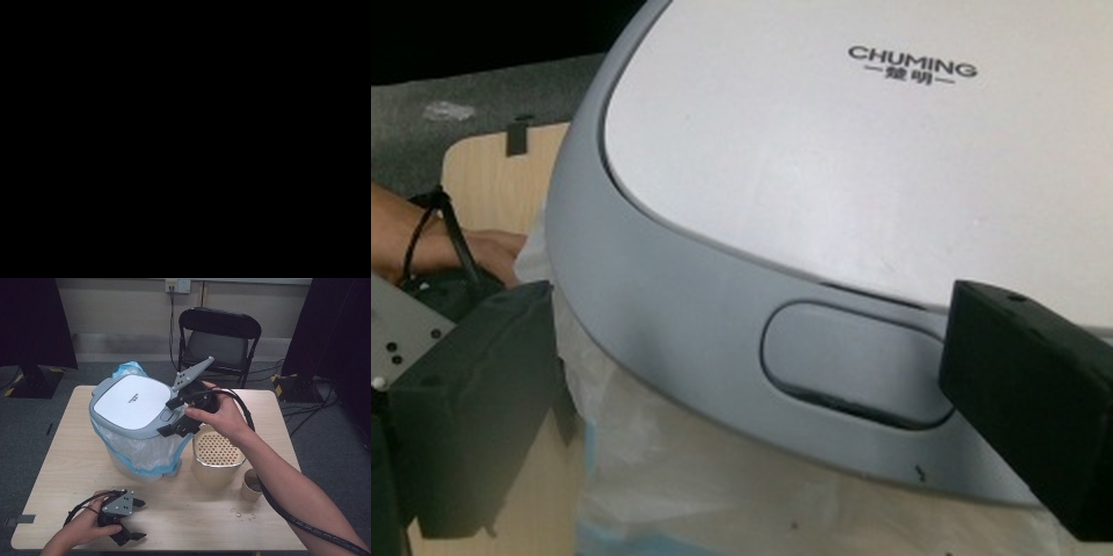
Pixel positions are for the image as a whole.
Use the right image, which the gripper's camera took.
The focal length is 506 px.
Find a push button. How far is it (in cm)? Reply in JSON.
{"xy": [857, 362], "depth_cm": 10.4}
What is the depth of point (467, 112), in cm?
149.7
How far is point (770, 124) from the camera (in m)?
0.138
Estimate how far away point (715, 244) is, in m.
0.118
